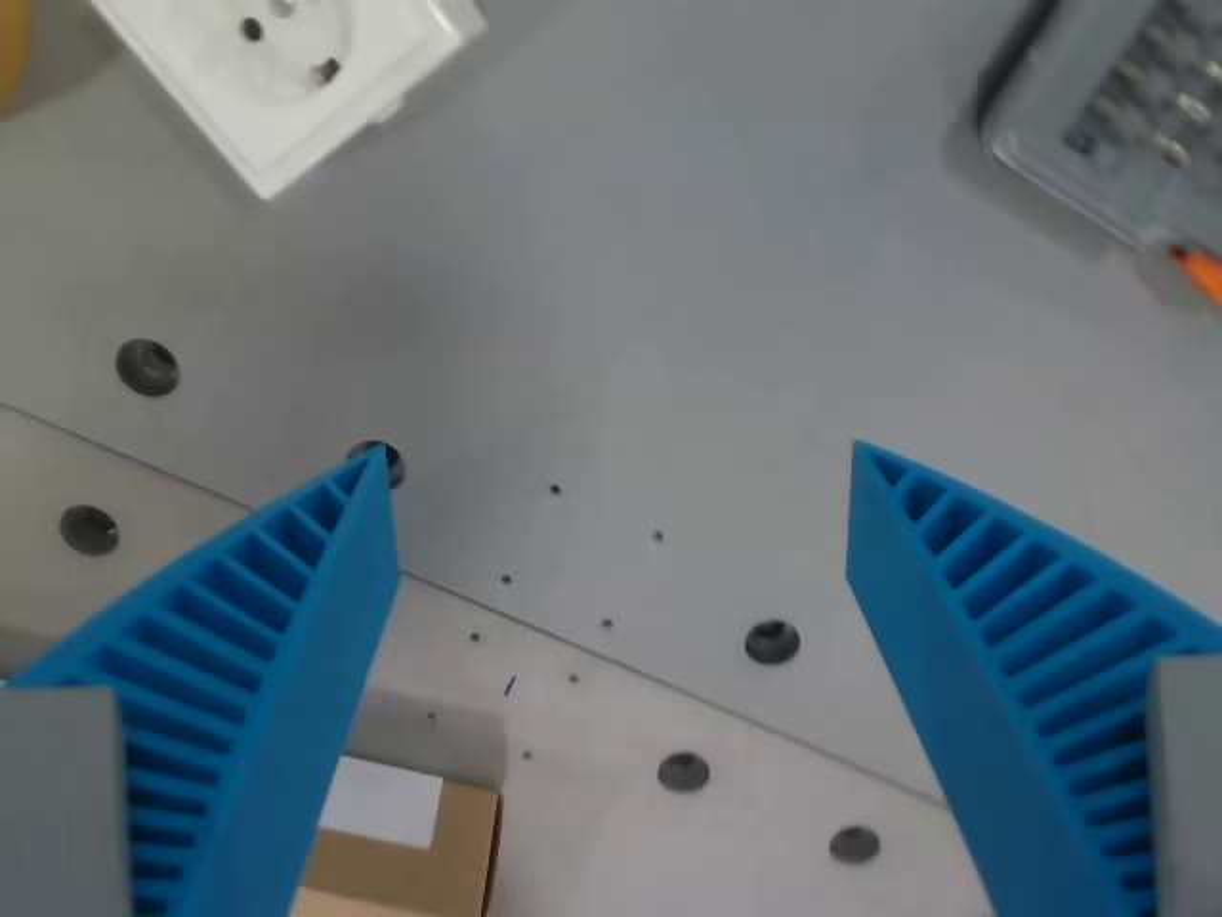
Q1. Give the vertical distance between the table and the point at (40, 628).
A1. 0.0 cm

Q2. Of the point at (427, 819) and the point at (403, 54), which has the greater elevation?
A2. the point at (403, 54)

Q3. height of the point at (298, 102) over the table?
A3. 4.7 cm

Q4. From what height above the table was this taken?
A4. 31.8 cm

